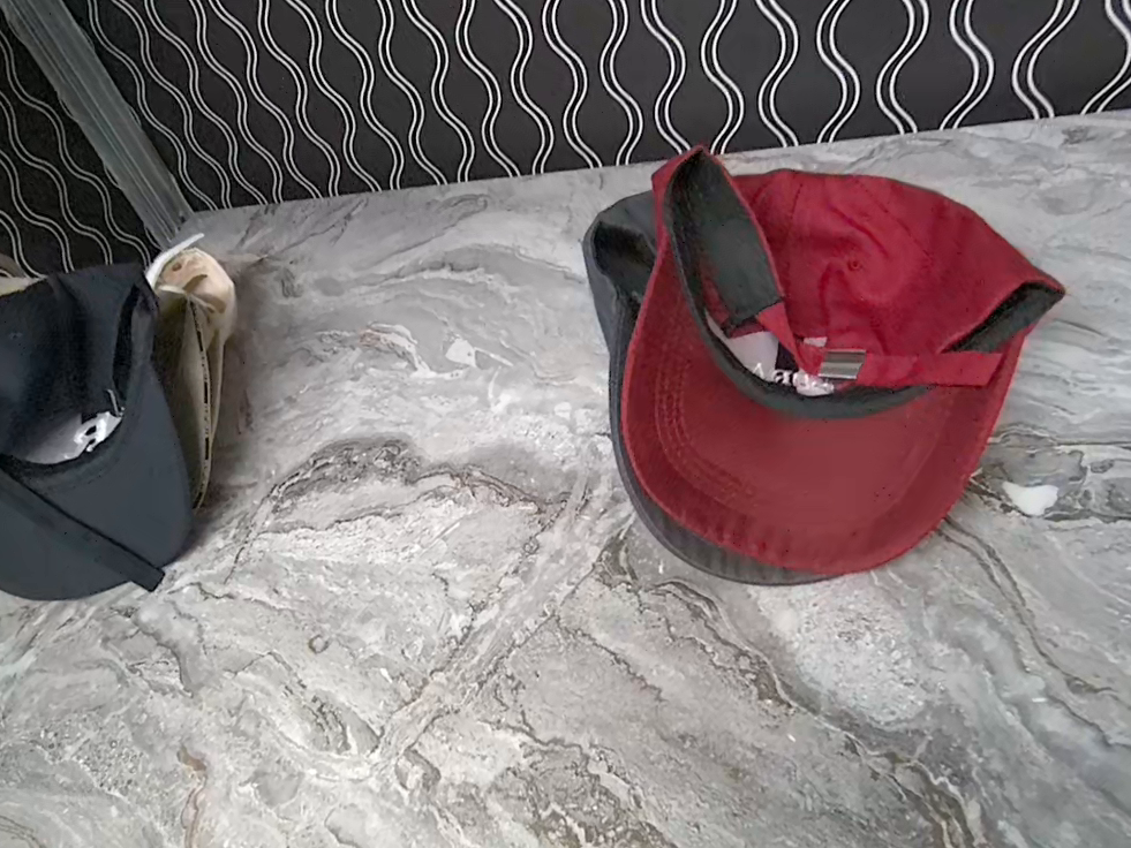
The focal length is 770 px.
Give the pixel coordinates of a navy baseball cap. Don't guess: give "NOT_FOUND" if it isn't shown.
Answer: <63, 461>
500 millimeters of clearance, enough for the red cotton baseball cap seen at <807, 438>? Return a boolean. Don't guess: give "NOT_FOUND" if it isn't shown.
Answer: True
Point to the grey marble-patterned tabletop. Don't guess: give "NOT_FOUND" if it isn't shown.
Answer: <590, 726>
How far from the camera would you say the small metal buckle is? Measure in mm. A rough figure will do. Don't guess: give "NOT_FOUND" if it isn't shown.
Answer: 411
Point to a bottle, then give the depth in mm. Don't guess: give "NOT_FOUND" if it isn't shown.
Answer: NOT_FOUND
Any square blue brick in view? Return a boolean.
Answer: False
